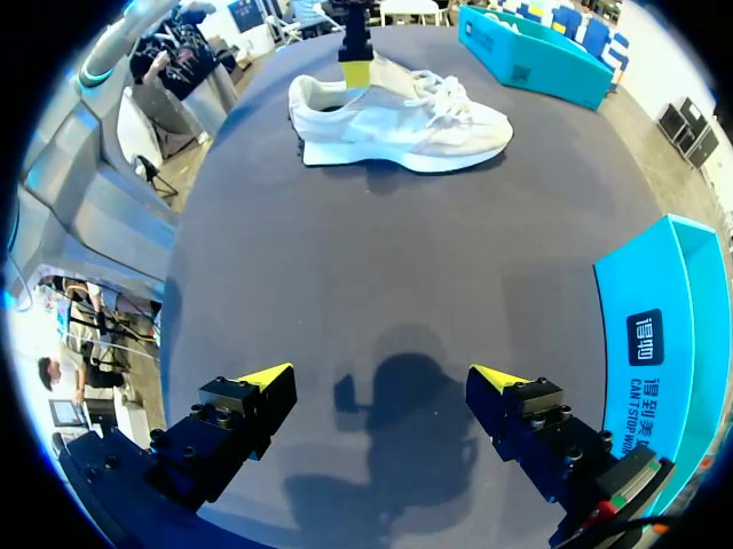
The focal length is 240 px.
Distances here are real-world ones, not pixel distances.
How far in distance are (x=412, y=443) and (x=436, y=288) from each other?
0.16m

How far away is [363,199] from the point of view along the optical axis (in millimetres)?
276

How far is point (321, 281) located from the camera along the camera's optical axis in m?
0.25

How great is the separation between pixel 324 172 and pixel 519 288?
282 mm

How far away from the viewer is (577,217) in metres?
0.24

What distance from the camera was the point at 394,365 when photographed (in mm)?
223

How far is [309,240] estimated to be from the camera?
0.27 m

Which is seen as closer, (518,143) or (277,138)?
(518,143)

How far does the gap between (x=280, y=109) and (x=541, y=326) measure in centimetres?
57.4

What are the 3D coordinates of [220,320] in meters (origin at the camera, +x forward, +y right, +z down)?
(0.255, -0.207, 0.050)

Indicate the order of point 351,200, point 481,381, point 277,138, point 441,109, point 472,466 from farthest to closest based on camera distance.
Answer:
point 277,138 > point 351,200 > point 441,109 > point 472,466 > point 481,381

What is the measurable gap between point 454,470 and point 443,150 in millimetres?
359

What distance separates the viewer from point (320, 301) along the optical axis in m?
0.25

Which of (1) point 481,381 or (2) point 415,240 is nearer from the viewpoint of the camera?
(1) point 481,381

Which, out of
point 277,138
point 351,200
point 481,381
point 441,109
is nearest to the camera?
point 481,381

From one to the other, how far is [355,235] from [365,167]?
0.333 feet

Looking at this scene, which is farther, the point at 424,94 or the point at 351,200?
the point at 351,200

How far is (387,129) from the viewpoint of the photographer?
22.2 centimetres

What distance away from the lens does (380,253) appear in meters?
0.26

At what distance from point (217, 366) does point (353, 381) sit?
0.18 meters

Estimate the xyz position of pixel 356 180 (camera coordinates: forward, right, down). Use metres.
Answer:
(0.286, -0.033, -0.129)

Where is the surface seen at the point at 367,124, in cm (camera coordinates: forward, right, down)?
(21.9, -1.7, -17.0)

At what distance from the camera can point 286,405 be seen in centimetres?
9.5
